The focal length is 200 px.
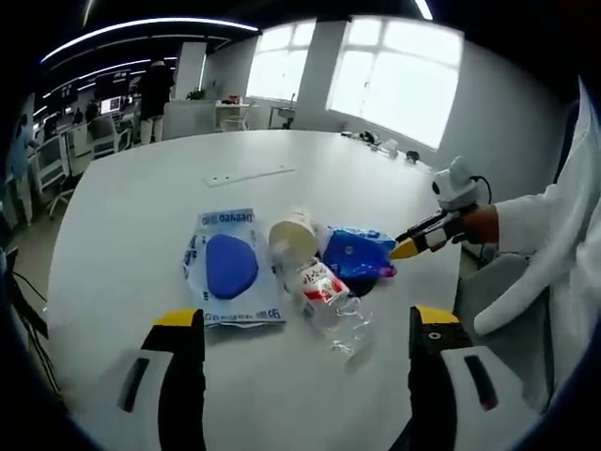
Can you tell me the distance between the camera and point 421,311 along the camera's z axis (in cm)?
9.4

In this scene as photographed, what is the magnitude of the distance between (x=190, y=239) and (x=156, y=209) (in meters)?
0.134

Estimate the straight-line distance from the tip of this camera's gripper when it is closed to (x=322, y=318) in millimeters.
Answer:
99

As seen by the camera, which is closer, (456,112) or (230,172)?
(230,172)

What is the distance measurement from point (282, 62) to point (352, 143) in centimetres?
312.9

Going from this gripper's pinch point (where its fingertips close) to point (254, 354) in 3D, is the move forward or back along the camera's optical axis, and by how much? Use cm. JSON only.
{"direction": "forward", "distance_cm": 5.2}

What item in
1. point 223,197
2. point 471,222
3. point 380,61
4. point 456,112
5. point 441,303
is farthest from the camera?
point 380,61

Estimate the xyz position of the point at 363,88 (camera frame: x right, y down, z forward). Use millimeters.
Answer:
(800, -1880, 2226)

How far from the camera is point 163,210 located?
32.9 centimetres

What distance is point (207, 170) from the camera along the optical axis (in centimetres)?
51.2

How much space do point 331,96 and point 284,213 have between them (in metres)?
2.942

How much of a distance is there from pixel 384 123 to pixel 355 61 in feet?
3.573

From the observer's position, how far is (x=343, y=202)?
51.0cm

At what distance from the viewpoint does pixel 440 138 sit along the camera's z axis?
1777 mm

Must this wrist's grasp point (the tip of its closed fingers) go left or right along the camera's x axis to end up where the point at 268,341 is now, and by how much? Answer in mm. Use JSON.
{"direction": "left", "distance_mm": 41}

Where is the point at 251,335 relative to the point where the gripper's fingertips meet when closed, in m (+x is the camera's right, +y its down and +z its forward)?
(-0.061, 0.079, 0.070)

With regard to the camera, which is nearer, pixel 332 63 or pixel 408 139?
pixel 408 139

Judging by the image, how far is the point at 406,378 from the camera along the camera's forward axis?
0.169m

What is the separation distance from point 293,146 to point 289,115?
240.7 cm

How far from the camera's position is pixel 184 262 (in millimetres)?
240

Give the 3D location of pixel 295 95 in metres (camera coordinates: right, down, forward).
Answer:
(-0.205, -2.290, 3.019)

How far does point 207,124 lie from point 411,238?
1634 millimetres

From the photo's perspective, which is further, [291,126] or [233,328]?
[291,126]

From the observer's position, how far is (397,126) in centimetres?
213.9

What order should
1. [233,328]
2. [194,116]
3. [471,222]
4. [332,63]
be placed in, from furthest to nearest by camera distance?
[332,63]
[194,116]
[471,222]
[233,328]

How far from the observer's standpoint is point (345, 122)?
258.5 cm

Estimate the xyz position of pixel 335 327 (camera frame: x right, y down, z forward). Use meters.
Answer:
(0.032, 0.115, 0.196)
